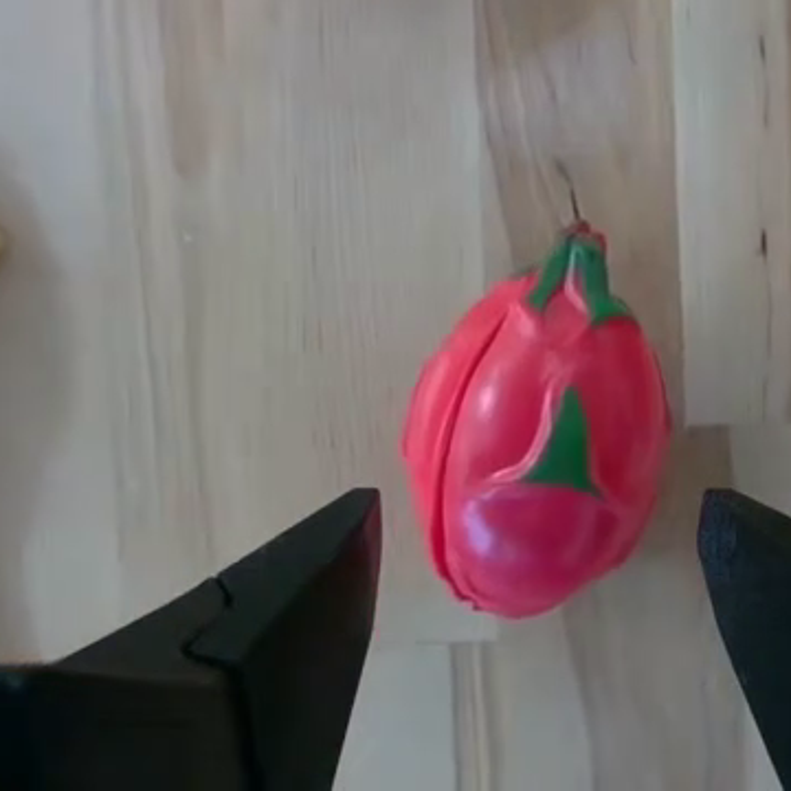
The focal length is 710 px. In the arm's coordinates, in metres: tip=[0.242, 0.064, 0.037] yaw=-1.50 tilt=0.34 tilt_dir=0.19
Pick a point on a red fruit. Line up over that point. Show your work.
Red fruit: at (532, 458)
Spot straight below the gripper: (555, 522)
Error right in the picture ≈ -0.003 m
Error up in the picture ≈ 0.010 m
Picture right, in the arm's axes = (cos(yaw), sin(yaw)) = (cos(-1.50), sin(-1.50)) = (0.071, -0.997)
Picture up, in the arm's axes = (-sin(yaw), cos(yaw)) = (0.997, 0.071)
Move = error right · picture right + error up · picture up = -0.003 · (0.071, -0.997) + 0.010 · (0.997, 0.071) = (0.010, 0.004) m
Goal = tip + move = (0.242, 0.064) + (0.010, 0.004) = (0.252, 0.068) m
Length of the move = √(0.010² + 0.004²) = 0.011 m
Lined up before moving (within 0.02 m)? 0.011 < 0.02, so yes
